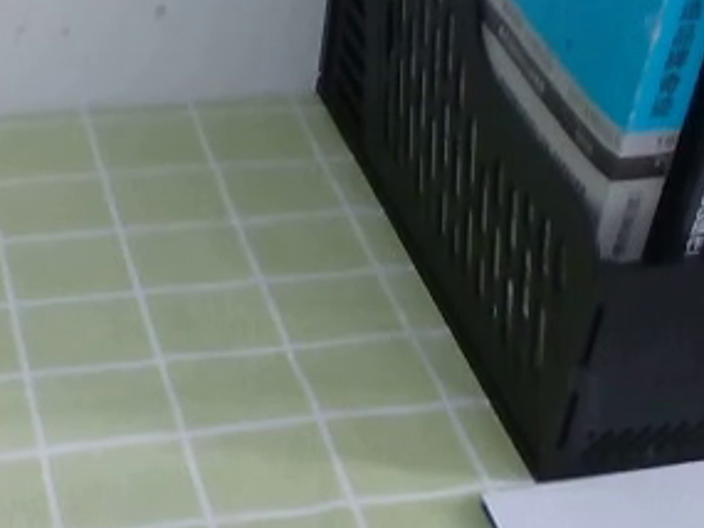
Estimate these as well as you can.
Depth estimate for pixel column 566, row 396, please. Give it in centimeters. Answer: 49.2
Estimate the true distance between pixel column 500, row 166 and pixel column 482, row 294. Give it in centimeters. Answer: 5.0
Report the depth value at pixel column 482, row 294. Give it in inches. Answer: 21.7
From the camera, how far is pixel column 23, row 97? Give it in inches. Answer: 26.1
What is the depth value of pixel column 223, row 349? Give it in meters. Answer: 0.552
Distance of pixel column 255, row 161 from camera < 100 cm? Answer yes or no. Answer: Yes
